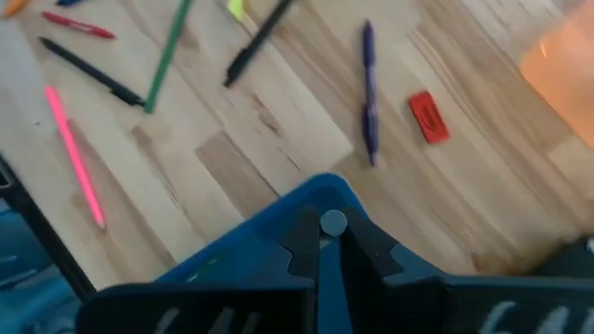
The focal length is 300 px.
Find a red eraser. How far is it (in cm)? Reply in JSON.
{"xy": [436, 134], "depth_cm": 28.1}
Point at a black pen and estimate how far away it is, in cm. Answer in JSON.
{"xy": [126, 96], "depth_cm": 31.6}
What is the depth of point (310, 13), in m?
0.300
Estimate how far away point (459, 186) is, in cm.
28.5
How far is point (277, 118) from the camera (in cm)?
30.3
